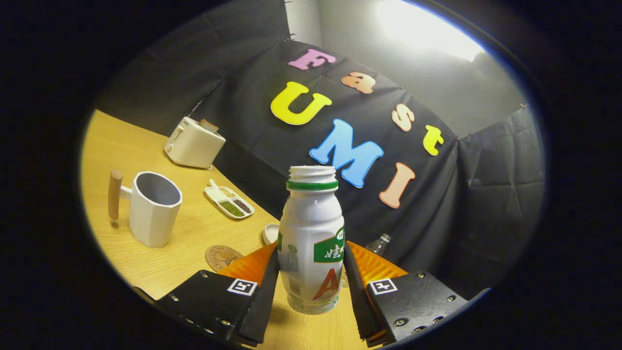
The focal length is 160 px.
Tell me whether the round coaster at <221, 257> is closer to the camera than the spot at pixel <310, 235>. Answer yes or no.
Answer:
No
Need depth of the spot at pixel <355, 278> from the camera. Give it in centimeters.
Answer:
The spot at pixel <355, 278> sits about 8.0 cm away.
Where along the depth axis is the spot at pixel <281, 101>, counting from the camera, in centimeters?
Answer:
The spot at pixel <281, 101> sits about 85.2 cm away.
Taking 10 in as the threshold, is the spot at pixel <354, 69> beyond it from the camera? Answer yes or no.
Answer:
Yes
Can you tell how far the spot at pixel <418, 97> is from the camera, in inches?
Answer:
Around 34.0 in.
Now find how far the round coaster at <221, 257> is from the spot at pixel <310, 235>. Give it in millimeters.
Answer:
~260 mm
